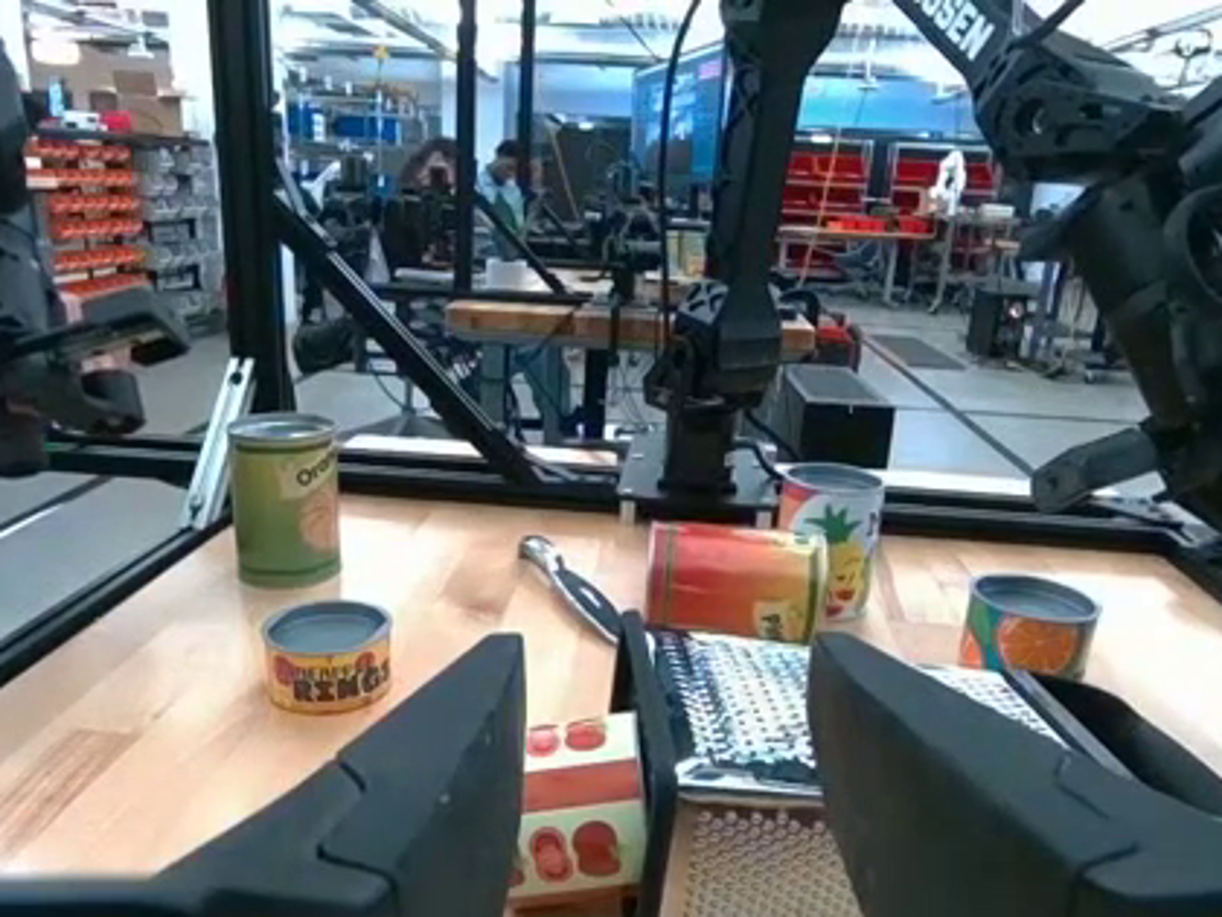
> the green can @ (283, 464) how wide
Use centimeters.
Side to side, the width of the green can @ (283, 464) is about 6cm.
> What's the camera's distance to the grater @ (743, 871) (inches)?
The grater @ (743, 871) appears at a camera distance of 12in.
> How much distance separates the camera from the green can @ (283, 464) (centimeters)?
The camera is separated from the green can @ (283, 464) by 58cm.
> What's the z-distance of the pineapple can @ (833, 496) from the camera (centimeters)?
The pineapple can @ (833, 496) lies at roughly 57cm from the camera.
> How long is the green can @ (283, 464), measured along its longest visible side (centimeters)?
The overall length of the green can @ (283, 464) works out to 11cm.
